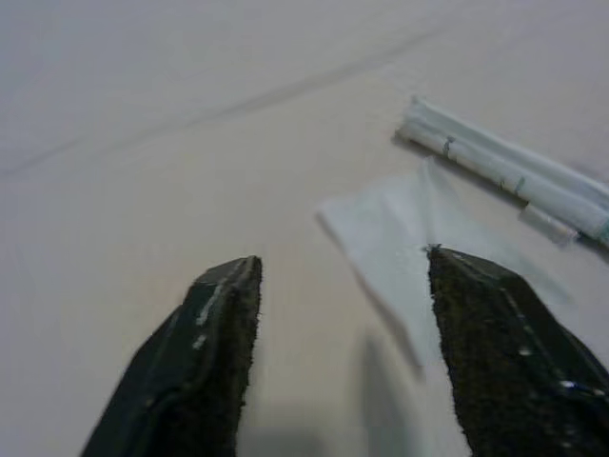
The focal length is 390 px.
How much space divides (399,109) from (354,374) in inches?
6.20

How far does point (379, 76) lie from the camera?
9.99 inches

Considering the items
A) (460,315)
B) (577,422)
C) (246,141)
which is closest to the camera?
(577,422)

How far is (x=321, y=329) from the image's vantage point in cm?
15.6

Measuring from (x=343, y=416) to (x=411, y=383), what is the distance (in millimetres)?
28

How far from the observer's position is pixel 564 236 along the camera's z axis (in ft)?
0.557

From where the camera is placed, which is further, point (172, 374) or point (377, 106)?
point (377, 106)

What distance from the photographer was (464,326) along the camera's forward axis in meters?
0.080

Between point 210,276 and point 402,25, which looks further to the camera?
point 402,25

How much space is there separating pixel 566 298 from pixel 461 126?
9.8 cm

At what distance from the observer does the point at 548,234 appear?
17.2 centimetres

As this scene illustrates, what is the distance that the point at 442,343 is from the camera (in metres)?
0.096

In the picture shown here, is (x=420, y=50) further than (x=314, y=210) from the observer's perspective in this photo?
Yes

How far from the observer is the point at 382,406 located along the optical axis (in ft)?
0.457

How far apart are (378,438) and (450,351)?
0.209 feet

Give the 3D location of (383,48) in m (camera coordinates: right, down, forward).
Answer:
(0.054, -0.129, 0.274)

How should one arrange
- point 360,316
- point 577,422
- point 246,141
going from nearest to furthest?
point 577,422 < point 360,316 < point 246,141

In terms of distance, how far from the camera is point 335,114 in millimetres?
236

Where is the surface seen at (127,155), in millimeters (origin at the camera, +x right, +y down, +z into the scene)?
(-110, -45, 238)

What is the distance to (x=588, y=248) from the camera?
0.166 m

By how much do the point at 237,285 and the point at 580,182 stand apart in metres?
0.171

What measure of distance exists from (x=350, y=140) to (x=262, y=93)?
0.252ft

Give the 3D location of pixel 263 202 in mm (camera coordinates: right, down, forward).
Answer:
(-23, -14, 201)
